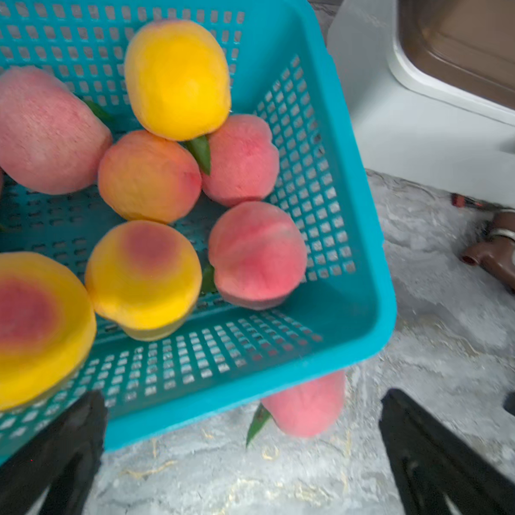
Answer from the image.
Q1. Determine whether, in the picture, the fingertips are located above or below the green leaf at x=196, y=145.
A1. Below

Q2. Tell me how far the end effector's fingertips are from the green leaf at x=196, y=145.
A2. Approximately 17.8 cm

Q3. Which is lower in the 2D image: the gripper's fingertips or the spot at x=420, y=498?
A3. The spot at x=420, y=498

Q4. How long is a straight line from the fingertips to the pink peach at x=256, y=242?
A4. Approximately 12.2 cm

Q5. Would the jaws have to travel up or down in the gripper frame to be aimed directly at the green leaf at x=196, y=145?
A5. Up

